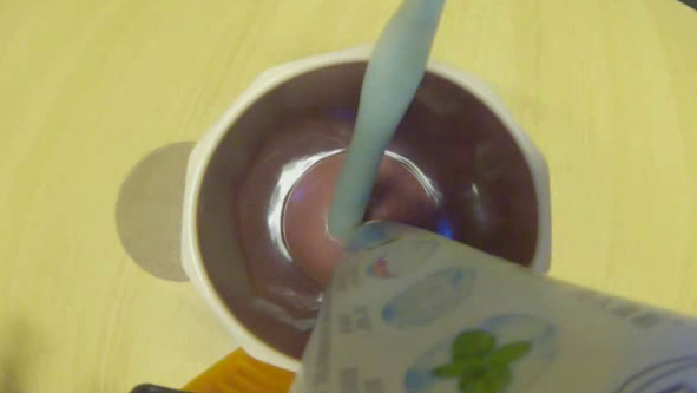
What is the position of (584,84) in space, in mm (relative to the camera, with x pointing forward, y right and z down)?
(238, 183, -92)

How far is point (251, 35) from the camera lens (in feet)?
0.785

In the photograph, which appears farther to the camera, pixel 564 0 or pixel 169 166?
pixel 564 0

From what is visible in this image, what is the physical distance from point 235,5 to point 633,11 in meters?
0.385

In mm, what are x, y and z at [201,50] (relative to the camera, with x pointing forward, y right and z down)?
(237, -108, -115)

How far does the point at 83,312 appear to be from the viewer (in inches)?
7.86

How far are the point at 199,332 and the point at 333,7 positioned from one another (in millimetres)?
265

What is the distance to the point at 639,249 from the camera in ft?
0.690

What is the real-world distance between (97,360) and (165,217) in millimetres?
134

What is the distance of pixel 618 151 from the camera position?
226mm

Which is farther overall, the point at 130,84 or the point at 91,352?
the point at 130,84

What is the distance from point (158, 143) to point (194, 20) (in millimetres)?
114

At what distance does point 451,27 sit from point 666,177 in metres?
0.222

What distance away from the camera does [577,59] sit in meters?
0.243

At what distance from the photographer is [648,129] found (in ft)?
0.751

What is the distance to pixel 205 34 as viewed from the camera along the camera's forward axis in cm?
24.0

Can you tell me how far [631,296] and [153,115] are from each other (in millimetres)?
363

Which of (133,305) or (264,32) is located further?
(264,32)

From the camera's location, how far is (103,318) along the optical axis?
200mm

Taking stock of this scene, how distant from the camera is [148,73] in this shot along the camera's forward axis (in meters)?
0.233

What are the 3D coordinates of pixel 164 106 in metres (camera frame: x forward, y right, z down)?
(0.228, -0.126, -0.065)
